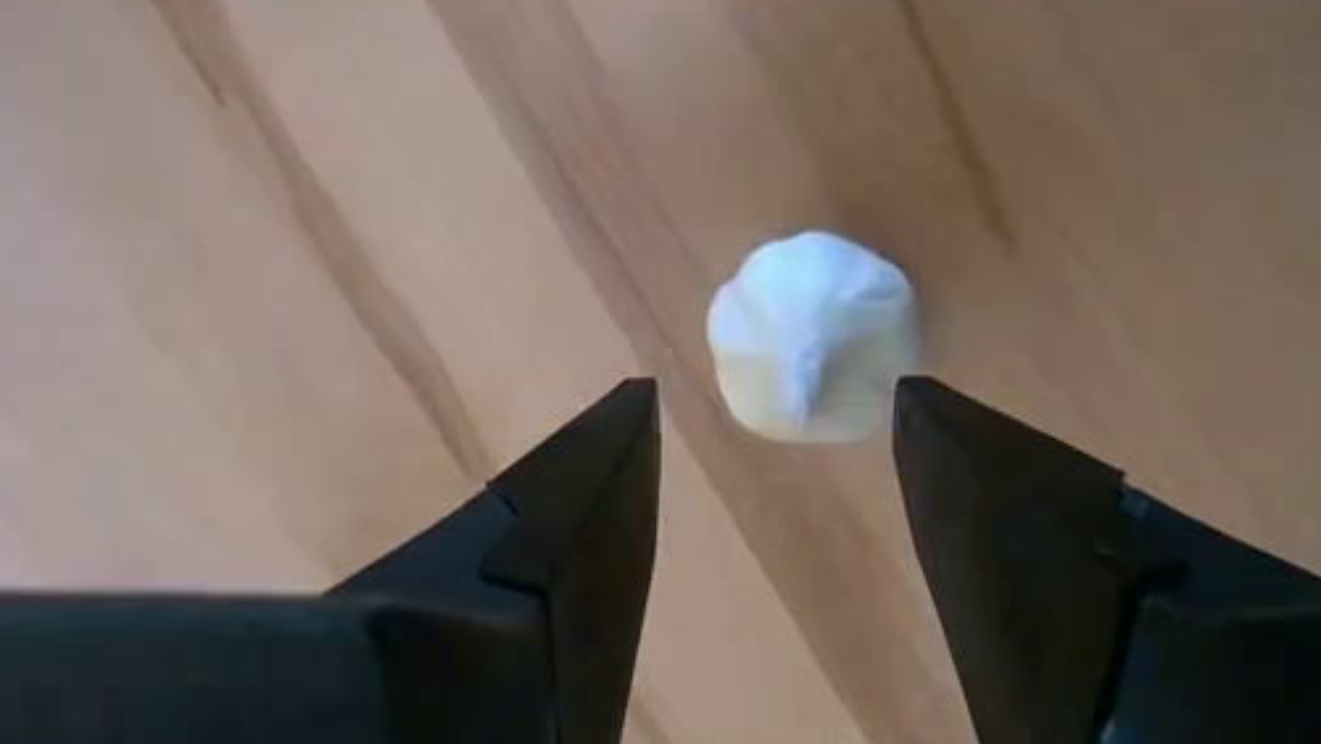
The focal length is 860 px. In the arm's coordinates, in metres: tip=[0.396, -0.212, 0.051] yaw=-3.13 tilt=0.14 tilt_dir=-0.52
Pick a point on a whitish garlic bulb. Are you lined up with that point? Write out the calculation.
Whitish garlic bulb: pixel (813, 312)
Spot straight below the gripper: (783, 378)
Gap right in the image ≈ 0.004 m
Gap up in the image ≈ 0.009 m
Image right, in the arm's axes = (cos(yaw), sin(yaw)) = (cos(-3.13), sin(-3.13)) = (-1.000, -0.012)
Image up, in the arm's axes = (-sin(yaw), cos(yaw)) = (0.012, -1.000)
Move = gap right × image right + gap up × image up = 0.004 × (-1.000, -0.012) + 0.009 × (0.012, -1.000) = (-0.004, -0.009) m
New position = tip + move = (0.396, -0.212) + (-0.004, -0.009) = (0.392, -0.221) m
Distance to move = √((-0.004)² + (-0.009)²) = 0.010 m
Lined up (within 0.02 m)? 0.010 < 0.02, so yes
